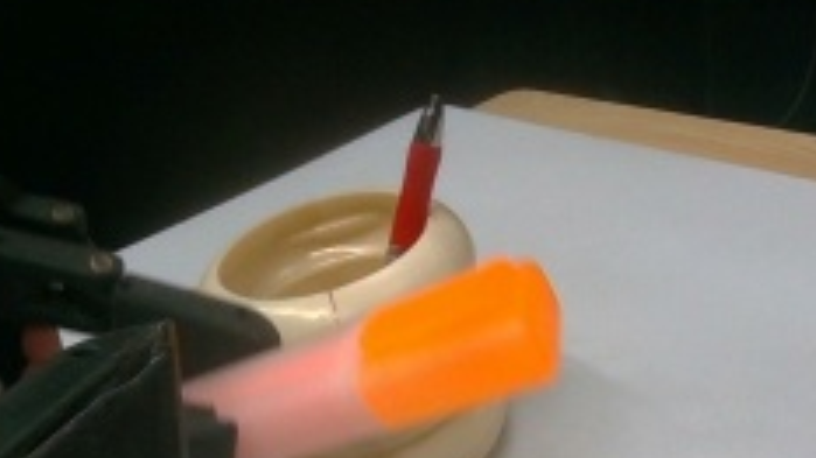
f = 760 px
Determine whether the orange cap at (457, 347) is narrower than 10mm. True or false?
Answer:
false
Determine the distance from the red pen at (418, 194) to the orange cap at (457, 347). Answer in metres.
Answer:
~0.146m
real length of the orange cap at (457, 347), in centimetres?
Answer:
~4.0cm
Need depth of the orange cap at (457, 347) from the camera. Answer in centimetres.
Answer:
~13.8cm
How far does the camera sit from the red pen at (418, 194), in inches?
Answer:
~10.8in
